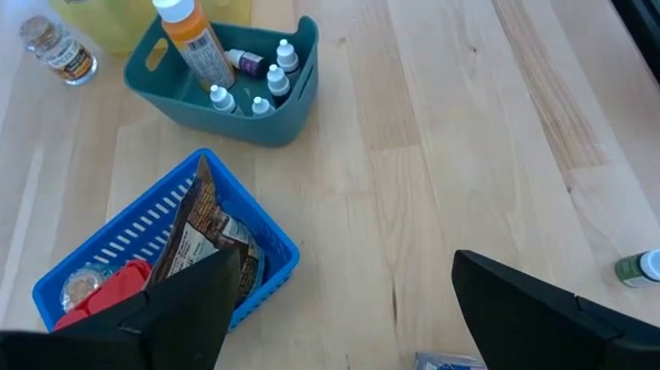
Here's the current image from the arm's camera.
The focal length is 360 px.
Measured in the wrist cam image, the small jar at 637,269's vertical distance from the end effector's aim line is 58 mm down.
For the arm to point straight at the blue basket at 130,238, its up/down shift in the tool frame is 60 mm down.
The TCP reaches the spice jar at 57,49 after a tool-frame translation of 263 mm to the left, 79 mm up and 283 mm forward.
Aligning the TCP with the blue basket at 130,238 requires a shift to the left.
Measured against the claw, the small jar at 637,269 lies right.
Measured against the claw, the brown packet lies left.
